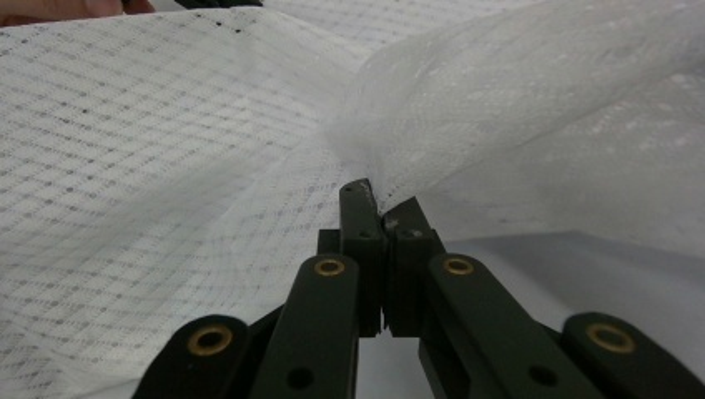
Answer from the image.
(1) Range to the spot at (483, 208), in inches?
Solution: 6.6
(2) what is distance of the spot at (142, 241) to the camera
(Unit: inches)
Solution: 6.5
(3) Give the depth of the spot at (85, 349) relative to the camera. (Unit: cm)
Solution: 15.1
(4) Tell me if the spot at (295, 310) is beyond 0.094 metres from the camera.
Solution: nope
